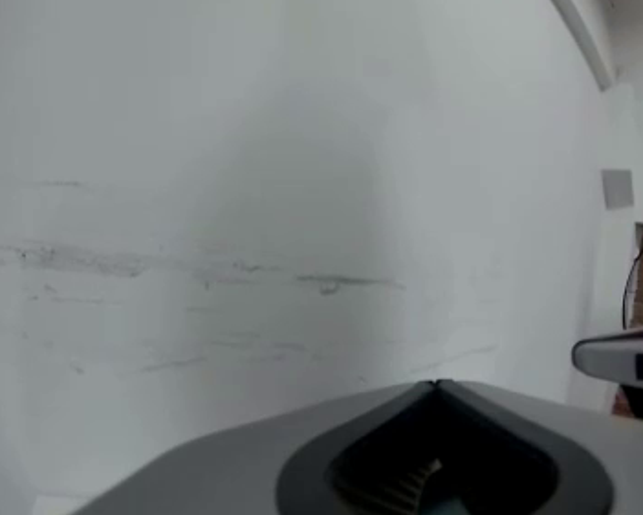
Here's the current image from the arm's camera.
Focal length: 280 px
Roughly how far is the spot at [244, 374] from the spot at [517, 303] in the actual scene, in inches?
About 23.7 in

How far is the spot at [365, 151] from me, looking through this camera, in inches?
About 14.0 in

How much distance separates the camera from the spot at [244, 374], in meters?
About 0.325 m

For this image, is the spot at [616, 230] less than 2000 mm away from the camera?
Yes

